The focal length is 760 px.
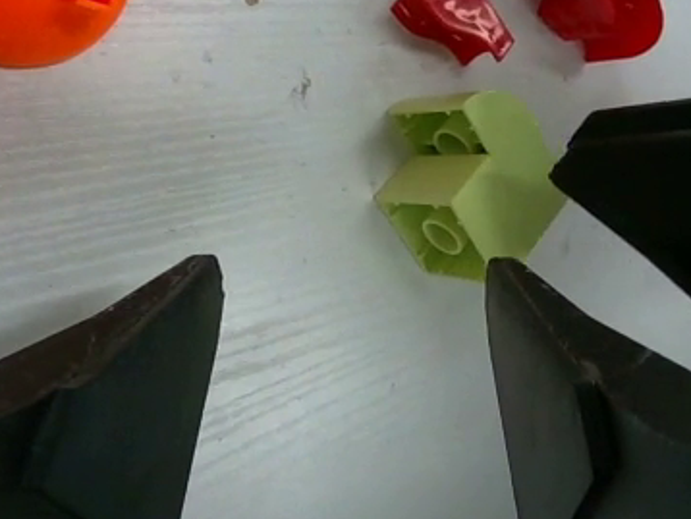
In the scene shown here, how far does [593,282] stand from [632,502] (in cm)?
22.0

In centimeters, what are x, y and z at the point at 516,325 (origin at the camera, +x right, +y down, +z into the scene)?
(2.7, 1.0, 11.9)

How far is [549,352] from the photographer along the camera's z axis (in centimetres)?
9.8

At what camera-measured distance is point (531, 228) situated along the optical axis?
0.676ft

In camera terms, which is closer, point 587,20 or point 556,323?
point 556,323

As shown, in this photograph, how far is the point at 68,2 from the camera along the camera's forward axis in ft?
0.474

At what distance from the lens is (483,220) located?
19.6 cm

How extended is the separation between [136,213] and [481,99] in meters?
0.090

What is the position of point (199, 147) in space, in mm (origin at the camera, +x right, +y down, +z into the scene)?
(-35, -27, 183)

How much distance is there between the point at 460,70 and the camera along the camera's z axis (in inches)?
9.00

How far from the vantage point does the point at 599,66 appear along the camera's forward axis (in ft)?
0.879

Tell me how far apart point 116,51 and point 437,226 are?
95 millimetres

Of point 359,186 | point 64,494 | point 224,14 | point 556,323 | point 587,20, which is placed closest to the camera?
point 64,494

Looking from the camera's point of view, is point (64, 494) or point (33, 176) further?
point (33, 176)

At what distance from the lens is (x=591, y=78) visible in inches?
10.46

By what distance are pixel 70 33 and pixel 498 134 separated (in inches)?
4.21

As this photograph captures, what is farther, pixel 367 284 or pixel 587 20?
pixel 587 20

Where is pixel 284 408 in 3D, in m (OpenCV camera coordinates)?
(-0.016, 0.039, 0.205)

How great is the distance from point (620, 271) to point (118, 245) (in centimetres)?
19.3

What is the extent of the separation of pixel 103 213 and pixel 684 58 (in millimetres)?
245

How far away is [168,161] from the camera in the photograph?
0.587 ft

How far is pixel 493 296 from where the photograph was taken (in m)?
0.144

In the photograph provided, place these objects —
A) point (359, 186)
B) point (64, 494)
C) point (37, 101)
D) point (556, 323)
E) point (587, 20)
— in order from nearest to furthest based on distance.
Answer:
point (64, 494)
point (556, 323)
point (37, 101)
point (359, 186)
point (587, 20)
